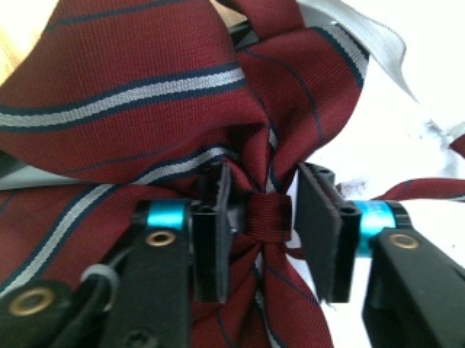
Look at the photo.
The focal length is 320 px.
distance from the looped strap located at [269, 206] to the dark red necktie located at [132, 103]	4.2 cm
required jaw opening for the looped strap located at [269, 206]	1.2 cm
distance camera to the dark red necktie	6.9 cm
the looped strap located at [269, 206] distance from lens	8.4 cm
